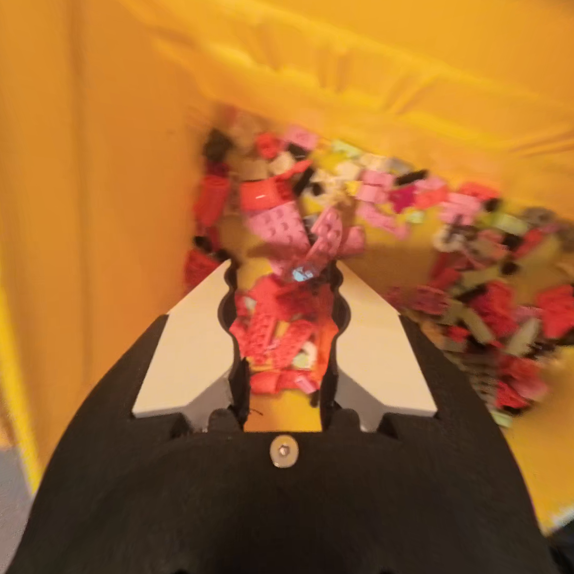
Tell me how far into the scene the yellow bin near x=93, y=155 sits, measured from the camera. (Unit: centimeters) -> 8.1 cm
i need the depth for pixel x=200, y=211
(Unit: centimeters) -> 14.1 cm
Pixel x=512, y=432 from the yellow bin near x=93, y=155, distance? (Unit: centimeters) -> 29.3 cm
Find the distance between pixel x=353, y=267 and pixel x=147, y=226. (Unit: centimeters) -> 11.7 cm
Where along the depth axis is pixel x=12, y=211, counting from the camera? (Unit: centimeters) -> 6.6 cm
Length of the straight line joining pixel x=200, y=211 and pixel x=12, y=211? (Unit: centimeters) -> 8.2 cm
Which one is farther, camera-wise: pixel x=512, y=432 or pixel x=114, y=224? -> pixel x=512, y=432
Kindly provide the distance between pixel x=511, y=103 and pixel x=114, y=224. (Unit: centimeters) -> 13.5 cm
